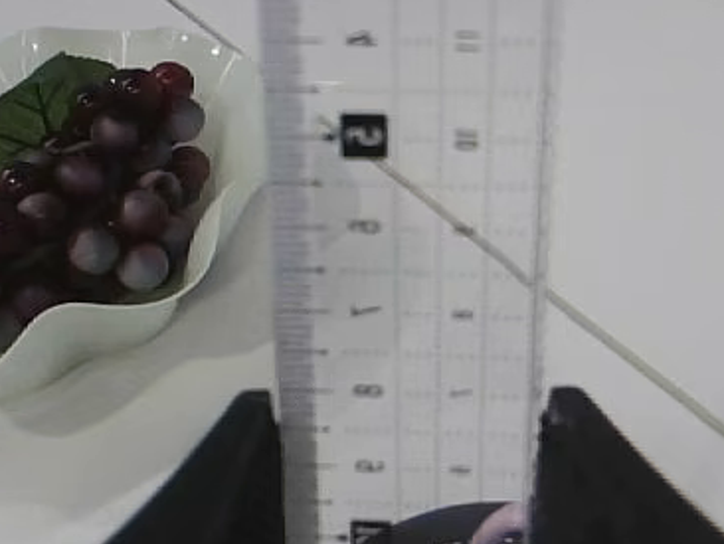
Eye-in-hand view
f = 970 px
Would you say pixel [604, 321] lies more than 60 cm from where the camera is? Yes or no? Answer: No
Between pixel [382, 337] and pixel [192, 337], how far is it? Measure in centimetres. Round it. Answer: 28 cm
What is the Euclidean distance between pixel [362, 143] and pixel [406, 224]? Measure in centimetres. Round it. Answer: 1 cm
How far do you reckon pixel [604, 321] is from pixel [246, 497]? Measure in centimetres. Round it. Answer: 27 cm
